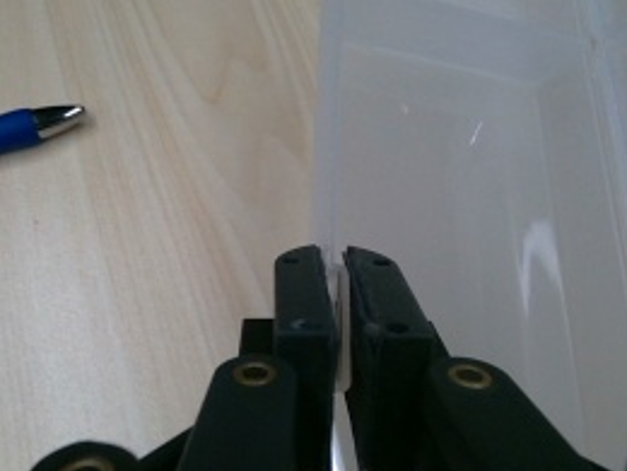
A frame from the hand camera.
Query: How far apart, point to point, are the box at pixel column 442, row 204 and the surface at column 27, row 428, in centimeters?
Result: Approximately 12.0 cm.
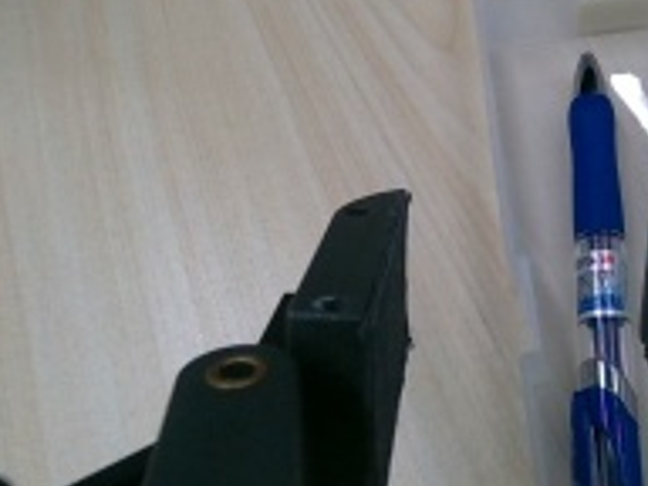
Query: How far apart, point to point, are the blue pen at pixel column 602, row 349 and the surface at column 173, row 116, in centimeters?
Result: Approximately 13.6 cm.
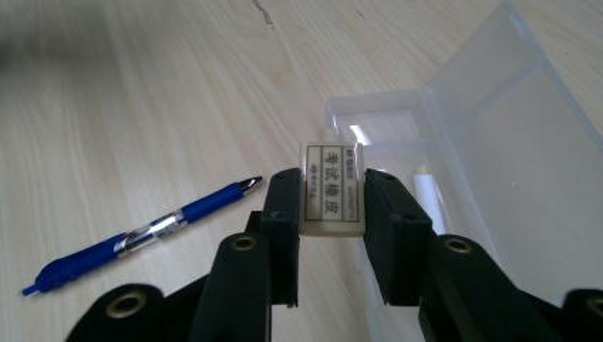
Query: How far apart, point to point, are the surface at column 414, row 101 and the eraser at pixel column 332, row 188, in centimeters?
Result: Approximately 18.5 cm.
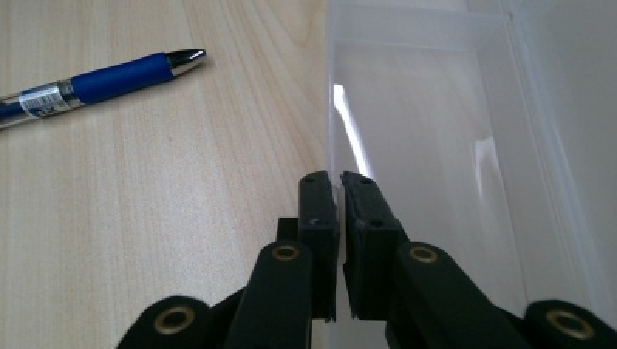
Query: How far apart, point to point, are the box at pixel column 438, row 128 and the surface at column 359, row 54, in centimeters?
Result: Approximately 4.7 cm.
